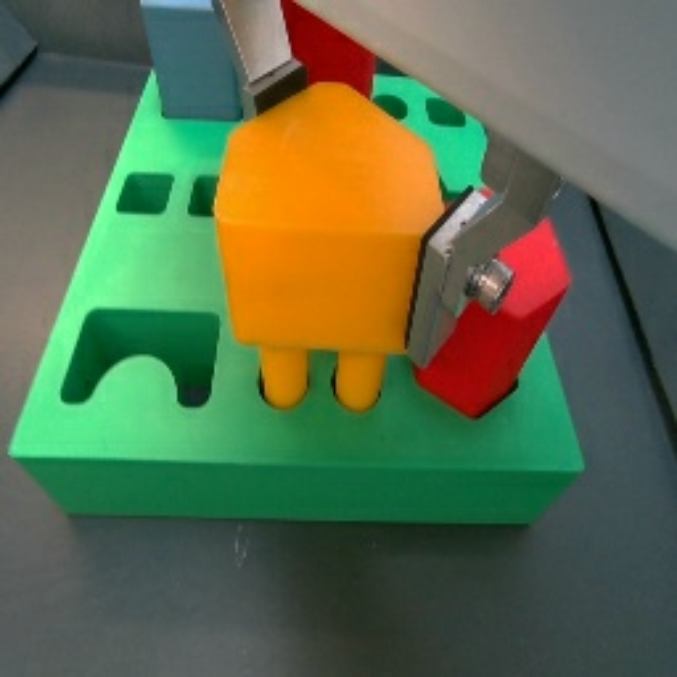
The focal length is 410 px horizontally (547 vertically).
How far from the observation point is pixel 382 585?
19.4cm

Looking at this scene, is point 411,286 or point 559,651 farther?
point 559,651

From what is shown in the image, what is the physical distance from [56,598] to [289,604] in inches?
4.09

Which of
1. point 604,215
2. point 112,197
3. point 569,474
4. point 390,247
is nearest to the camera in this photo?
point 390,247

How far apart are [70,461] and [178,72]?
182 millimetres

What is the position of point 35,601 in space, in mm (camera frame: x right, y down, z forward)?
(-131, 88, 182)

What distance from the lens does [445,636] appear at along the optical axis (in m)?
0.186

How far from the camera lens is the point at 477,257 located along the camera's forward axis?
0.104 m

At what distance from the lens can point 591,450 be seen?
0.763 feet

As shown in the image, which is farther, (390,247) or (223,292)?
(223,292)

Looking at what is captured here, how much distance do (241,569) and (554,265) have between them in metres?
0.166

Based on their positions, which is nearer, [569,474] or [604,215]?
[569,474]

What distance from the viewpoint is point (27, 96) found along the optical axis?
1.155 feet

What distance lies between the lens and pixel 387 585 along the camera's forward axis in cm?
19.4

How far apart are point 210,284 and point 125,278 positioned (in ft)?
0.139

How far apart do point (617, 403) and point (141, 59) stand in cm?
43.8

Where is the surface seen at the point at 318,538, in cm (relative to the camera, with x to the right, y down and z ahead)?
(-0.6, 7.4, 20.2)

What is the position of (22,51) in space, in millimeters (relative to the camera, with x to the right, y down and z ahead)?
(-276, -193, 367)

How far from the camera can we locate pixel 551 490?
182mm

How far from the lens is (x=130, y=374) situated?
0.180 m

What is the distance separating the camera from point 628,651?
187 mm

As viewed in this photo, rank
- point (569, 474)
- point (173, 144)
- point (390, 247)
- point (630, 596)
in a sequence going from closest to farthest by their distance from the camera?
point (390, 247)
point (569, 474)
point (630, 596)
point (173, 144)

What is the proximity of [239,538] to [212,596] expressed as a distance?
22 millimetres
